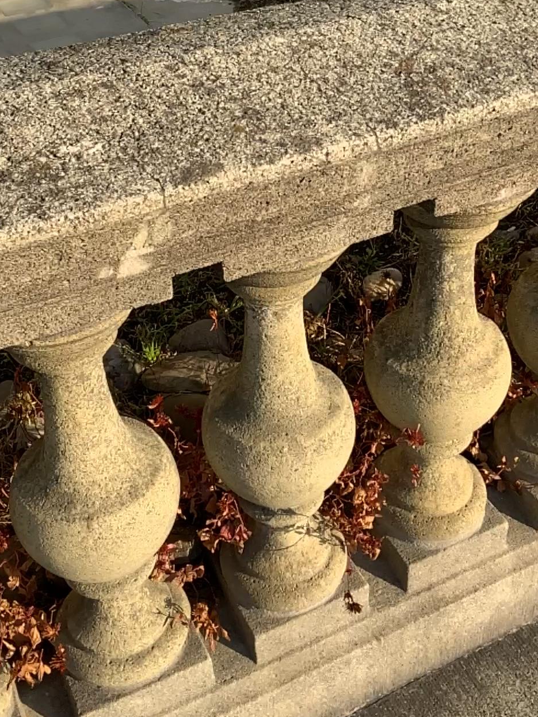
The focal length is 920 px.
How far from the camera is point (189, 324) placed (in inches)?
70.9

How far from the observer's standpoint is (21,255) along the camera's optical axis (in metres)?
0.71

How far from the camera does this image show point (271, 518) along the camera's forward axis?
131cm

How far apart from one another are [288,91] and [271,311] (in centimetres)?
32

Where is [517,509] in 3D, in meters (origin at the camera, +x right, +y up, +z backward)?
(0.40, -0.24, -1.50)

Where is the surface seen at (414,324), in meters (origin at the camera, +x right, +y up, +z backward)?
(0.20, 0.05, -1.24)

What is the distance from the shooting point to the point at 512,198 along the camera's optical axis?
1.09 metres

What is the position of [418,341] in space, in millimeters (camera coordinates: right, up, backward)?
(202, 23, -1241)

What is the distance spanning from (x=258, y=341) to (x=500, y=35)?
0.44 meters

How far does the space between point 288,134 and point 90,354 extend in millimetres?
339

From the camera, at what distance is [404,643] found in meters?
1.47

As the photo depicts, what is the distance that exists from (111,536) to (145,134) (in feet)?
1.68

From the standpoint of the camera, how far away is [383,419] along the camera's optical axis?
4.31 feet

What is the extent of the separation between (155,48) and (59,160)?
205 mm

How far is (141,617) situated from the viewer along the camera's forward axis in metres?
1.25

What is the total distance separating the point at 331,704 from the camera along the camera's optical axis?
1459 mm

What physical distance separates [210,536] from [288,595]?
0.17m

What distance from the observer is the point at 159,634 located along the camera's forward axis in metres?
1.28
